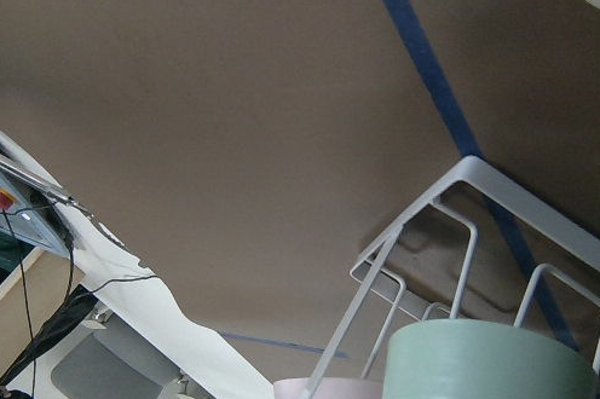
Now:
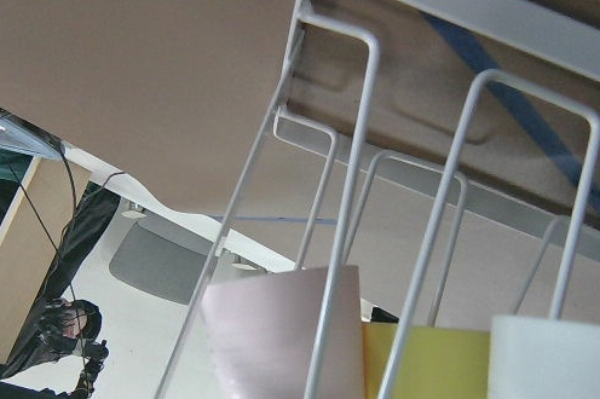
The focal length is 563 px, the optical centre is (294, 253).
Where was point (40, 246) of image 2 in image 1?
[17, 333]
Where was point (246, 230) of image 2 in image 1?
[247, 352]
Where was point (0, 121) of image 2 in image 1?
[28, 211]
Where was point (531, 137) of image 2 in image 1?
[550, 313]
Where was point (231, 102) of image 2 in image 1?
[314, 242]
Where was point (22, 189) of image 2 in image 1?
[15, 276]
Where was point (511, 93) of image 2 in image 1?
[544, 279]
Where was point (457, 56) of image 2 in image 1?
[515, 246]
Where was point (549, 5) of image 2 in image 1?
[588, 228]
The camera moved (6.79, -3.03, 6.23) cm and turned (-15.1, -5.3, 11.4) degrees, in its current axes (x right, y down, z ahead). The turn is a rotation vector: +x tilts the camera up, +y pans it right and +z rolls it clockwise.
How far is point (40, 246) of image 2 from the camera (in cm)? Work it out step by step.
Match in image 1: (17, 333)
Lens distortion: small
Without the rotation = (17, 333) rotated by (15.1, 5.3, -11.4) degrees = (88, 230)
Shift in x = 88 - 40 = 48 px
Pixels from centre = 88 - 294 = -206 px
Depth = (focal length * move right - pixels from centre * move ahead) / shift = (563 * 6.79 - (-206) * 6.23) / 48 = (3822.77 - (-1283.38)) / 48 = 5106.15 / 48 = 106.4 cm
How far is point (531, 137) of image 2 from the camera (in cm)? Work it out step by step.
Match in image 1: (550, 313)
Lens distortion: small
Without the rotation = (550, 313) rotated by (15.1, 5.3, -11.4) degrees = (614, 102)
Shift in x = 614 - 531 = 83 px
Pixels from centre = 614 - 294 = 320 px
Depth = (focal length * move right - pixels from centre * move ahead) / shift = (563 * 6.79 - 320 * 6.23) / 83 = (3822.77 - 1993.6) / 83 = 1829.17 / 83 = 22.0 cm
